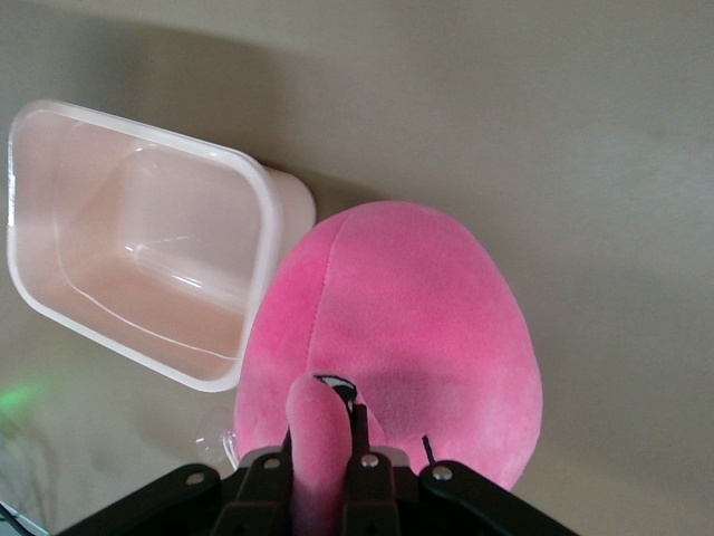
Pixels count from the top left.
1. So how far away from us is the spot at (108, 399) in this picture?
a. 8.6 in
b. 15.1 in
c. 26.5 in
c
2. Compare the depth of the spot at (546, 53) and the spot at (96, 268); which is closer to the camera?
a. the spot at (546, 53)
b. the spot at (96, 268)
a
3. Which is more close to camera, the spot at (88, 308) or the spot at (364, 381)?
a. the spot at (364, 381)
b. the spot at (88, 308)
a
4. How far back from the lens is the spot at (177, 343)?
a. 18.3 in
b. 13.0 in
a
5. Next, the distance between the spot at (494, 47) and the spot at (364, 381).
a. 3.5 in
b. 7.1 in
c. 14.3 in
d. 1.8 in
c
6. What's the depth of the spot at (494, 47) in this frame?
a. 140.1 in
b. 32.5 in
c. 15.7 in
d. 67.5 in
c
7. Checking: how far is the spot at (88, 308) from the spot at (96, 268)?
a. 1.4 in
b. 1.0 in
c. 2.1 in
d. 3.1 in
d
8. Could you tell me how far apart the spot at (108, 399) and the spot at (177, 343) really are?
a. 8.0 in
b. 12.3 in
b
